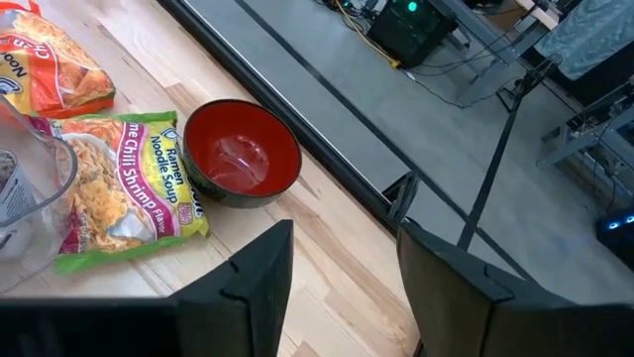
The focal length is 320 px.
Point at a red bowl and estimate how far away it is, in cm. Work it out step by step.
Location: (241, 150)
Endpoints: (183, 153), (301, 153)
Size in the image = 301 - 183 = 118 px
Actual size ≈ 11.6 cm
Distance = focal length × actual size / size in the image = 320 × 11.6 / 118 = 31.5 cm
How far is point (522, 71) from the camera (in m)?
3.567
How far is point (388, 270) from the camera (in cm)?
39.8
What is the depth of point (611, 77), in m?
3.659
